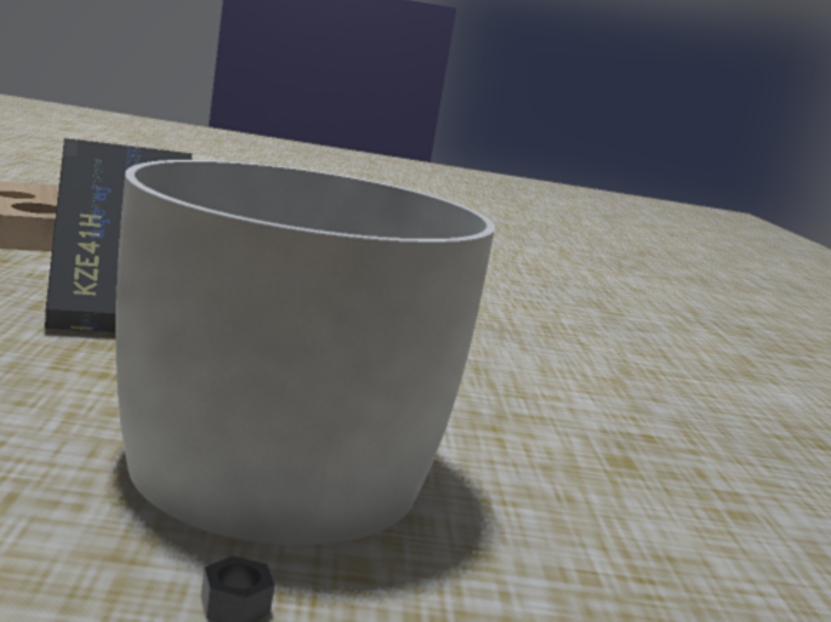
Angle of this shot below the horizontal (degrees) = 15
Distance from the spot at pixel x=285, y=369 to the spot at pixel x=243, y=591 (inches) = 2.2
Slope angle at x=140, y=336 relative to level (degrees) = 86
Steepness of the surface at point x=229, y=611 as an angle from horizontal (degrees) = 90
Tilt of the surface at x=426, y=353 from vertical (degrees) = 2
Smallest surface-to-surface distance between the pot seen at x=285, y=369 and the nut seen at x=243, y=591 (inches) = 0.8
